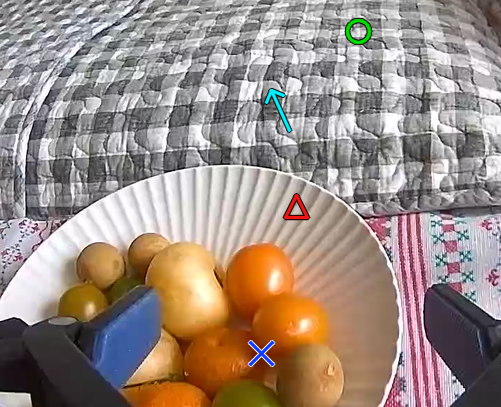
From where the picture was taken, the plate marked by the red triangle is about 27cm away.
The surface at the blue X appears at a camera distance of 22cm.
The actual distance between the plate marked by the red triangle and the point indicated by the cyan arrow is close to 9cm.
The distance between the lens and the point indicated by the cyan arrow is 32cm.
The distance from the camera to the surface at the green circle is 36cm.
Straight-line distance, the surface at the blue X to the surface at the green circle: 24cm.
